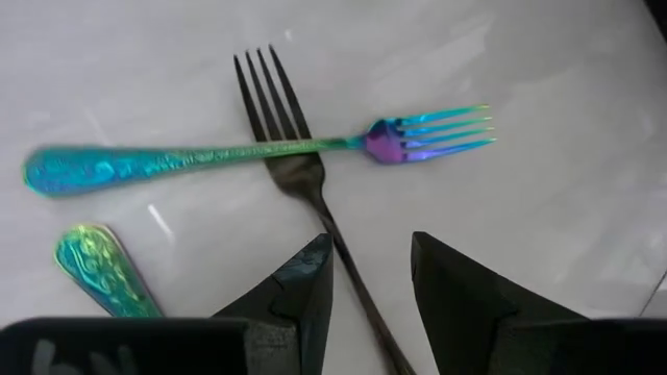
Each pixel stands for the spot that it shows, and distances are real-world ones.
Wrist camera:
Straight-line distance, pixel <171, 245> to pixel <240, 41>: 0.100 meters.
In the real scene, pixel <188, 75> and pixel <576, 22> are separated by 0.275 meters, point to point.
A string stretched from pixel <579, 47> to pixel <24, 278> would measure 0.349 meters.
